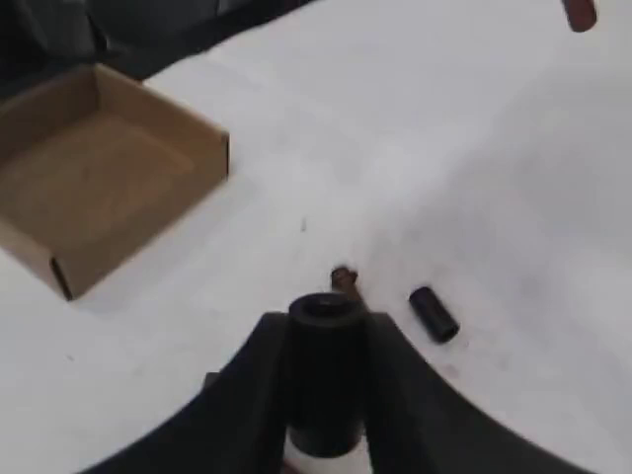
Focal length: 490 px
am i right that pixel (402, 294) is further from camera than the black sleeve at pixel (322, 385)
yes
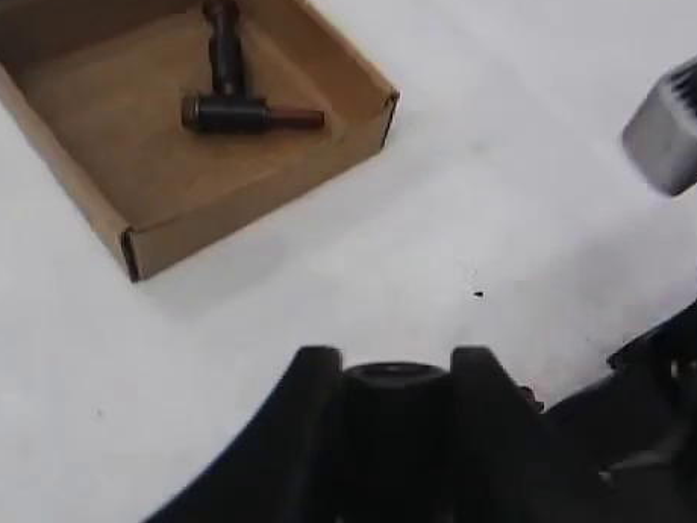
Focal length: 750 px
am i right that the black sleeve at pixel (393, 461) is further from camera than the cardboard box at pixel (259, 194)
no
